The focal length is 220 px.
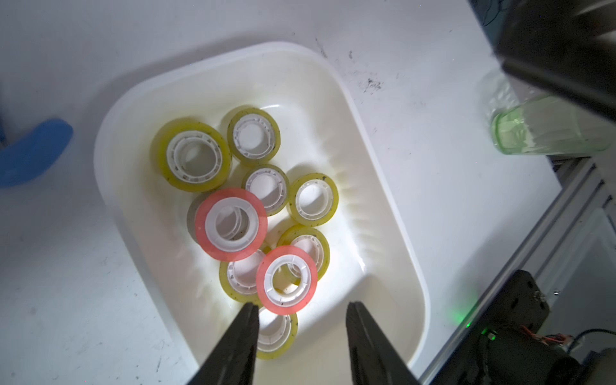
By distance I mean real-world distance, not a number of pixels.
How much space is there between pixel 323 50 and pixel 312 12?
3.8 centimetres

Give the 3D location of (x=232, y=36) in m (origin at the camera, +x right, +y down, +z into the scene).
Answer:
(-0.067, -0.133, 0.202)

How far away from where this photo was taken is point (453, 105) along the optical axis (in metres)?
0.270

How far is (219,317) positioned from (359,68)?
27.0 cm

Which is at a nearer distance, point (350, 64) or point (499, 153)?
point (350, 64)

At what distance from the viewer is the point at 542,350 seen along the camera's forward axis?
22.2 cm

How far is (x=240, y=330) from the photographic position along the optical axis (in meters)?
0.076

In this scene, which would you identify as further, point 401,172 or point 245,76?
point 401,172

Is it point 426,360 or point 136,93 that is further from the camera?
point 426,360

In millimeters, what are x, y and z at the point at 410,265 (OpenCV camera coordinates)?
(87, 59, 176)

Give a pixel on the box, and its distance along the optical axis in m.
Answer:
(310, 100), 0.194 m

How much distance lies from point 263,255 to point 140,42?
201mm

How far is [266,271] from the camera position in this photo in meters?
0.177

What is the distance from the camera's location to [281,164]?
0.209 m

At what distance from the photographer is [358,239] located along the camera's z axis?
22.6cm

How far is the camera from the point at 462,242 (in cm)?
26.7

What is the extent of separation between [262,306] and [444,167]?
0.251 meters

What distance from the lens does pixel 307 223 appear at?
200 millimetres

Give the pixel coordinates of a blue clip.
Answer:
(29, 153)
